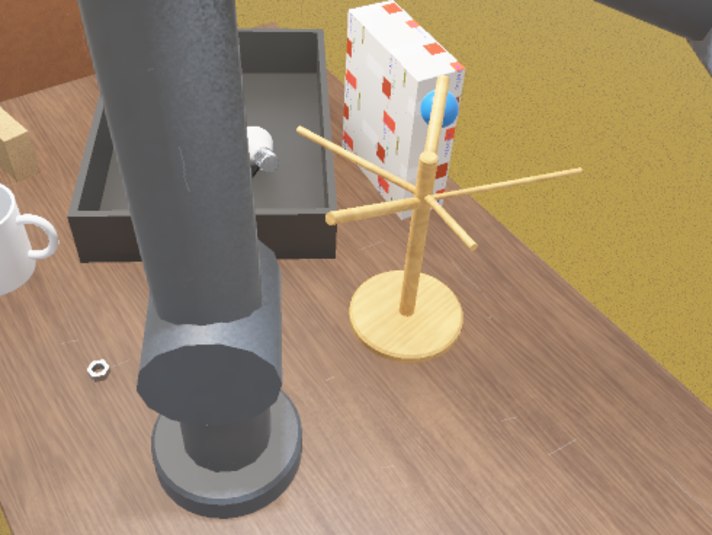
The vector from the box located at x=394, y=96 to the spot at pixel x=284, y=89 has a length of 32cm.
In camera coordinates, the spot at pixel x=436, y=58 has a depth of 90cm.
In this image, the depth of the bulb located at x=262, y=150 is roughly 101cm.
Out of the spot at pixel x=295, y=186 and the spot at pixel x=574, y=146, the one further from the camera is the spot at pixel x=574, y=146.
The estimated distance from the spot at pixel x=247, y=202 to the bulb located at x=262, y=150 is 50cm.
The box located at x=394, y=96 is at a depth of 93cm.
